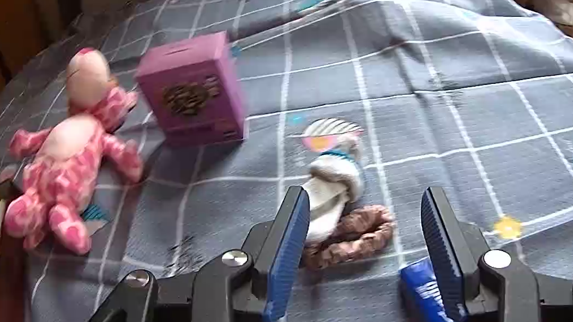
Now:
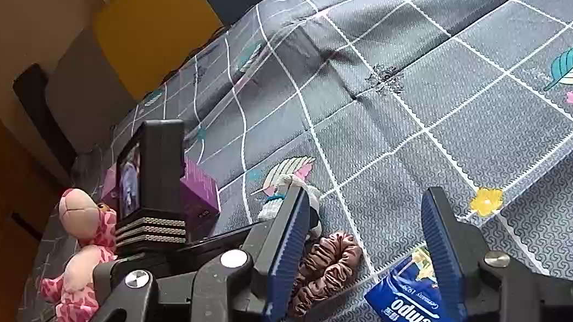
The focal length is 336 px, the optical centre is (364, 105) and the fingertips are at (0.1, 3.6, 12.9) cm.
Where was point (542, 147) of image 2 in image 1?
[558, 205]
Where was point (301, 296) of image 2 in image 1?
[330, 252]
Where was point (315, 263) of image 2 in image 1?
[351, 226]
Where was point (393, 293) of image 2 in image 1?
[429, 275]
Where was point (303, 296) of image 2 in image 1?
[332, 253]
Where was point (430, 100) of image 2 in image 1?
[480, 126]
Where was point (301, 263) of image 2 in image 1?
[338, 221]
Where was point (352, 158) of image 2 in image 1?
[400, 145]
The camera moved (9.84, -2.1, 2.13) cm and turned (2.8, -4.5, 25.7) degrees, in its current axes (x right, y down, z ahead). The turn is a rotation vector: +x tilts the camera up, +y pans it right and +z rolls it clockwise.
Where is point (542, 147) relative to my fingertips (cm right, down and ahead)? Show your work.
Same point in image 1: (558, 205)
Lens distortion: too large to triangulate
Estimated depth: about 24.5 cm
Right of the camera: about 14.6 cm
Down from the camera: about 3.5 cm
From the fingertips = (right, down, depth) - fingertips = (14.6, 3.5, 24.5) - (0.1, 3.6, 12.9) = (14.5, -0.1, 11.6) cm
Is that point where the fingertips would close? no
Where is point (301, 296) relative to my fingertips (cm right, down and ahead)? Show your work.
Same point in image 1: (330, 252)
Lens distortion: too large to triangulate
Estimated depth: about 23.1 cm
Right of the camera: about -4.9 cm
Down from the camera: about 15.1 cm
From the fingertips = (right, down, depth) - fingertips = (-4.9, 15.1, 23.1) - (0.1, 3.6, 12.9) = (-5.0, 11.5, 10.2) cm
Is that point where the fingertips would close? no
